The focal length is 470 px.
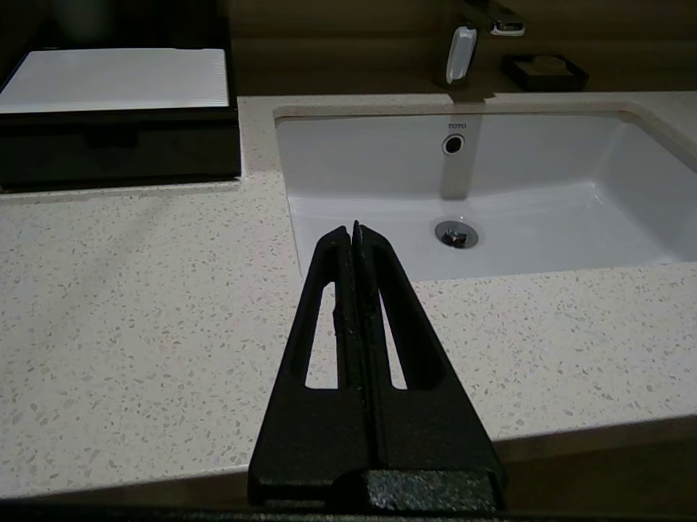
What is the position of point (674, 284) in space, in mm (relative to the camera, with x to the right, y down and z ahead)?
(259, 19, 393)

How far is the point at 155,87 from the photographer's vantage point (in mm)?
418

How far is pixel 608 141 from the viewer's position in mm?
690

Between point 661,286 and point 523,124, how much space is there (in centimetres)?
32.7

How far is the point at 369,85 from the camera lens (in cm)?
63.3

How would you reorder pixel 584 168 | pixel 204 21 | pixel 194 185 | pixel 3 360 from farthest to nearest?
1. pixel 584 168
2. pixel 204 21
3. pixel 194 185
4. pixel 3 360

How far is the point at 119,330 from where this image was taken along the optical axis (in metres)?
0.303

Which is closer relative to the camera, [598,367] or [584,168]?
[598,367]

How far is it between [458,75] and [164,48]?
372mm

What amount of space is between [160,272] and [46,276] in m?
0.082

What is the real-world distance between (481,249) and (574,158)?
0.210m

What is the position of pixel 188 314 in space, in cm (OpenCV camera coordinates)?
(-11.2, 3.7, 32.0)

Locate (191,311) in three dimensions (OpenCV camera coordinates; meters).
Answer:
(-0.110, 0.035, 0.321)

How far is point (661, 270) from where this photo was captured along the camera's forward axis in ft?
1.331

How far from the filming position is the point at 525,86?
2.166ft

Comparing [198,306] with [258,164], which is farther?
[258,164]

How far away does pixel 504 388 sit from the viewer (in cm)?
30.5

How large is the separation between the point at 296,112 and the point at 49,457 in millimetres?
453

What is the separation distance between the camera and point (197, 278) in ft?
1.131

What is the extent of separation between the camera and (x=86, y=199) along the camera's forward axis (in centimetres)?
39.7

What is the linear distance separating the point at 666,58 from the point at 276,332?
766 mm

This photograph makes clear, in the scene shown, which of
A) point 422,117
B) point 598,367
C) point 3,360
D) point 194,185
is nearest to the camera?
point 3,360

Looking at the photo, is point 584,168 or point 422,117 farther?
point 584,168
